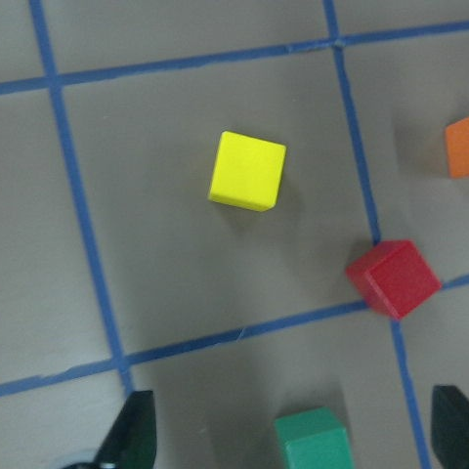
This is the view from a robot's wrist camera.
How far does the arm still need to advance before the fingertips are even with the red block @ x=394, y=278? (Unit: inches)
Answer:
The approach-axis offset between the TCP and the red block @ x=394, y=278 is 7.9 in.
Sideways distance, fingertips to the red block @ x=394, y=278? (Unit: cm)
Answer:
The side-to-side move that centers the gripper on the red block @ x=394, y=278 is 9.6 cm right.
